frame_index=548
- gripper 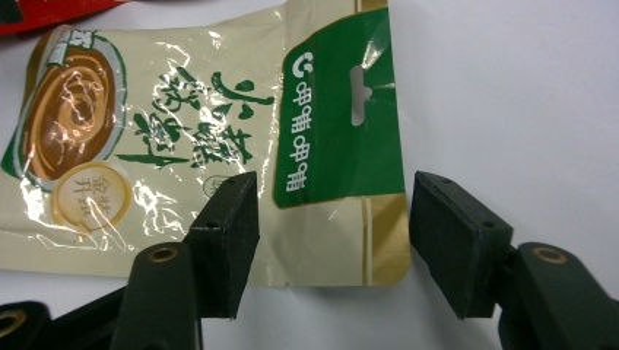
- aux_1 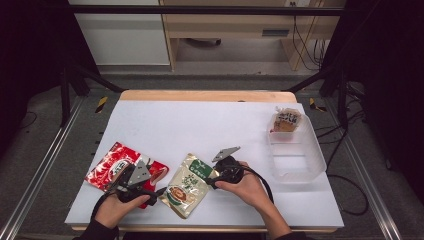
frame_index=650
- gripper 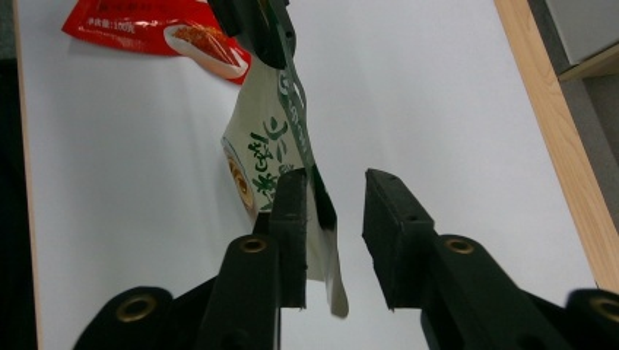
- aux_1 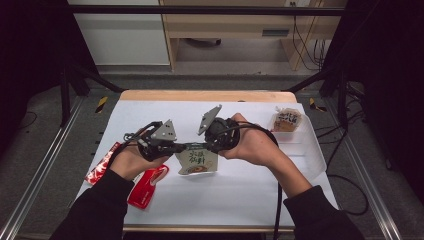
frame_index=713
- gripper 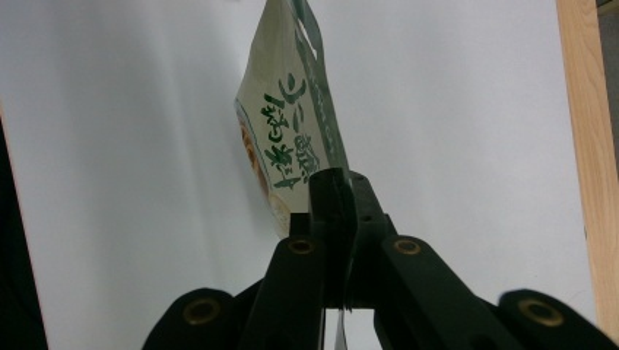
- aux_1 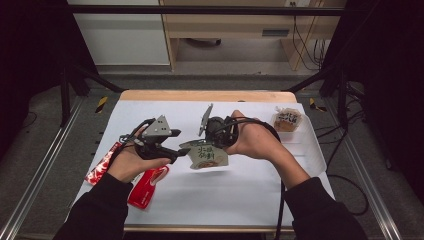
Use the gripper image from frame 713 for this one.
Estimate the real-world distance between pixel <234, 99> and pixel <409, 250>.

21.1 centimetres

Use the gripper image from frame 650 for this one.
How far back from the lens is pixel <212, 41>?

26.6 centimetres

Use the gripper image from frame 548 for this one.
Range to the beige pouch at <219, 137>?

12.7 centimetres

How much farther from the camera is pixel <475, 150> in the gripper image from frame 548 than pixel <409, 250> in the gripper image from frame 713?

5.0 centimetres

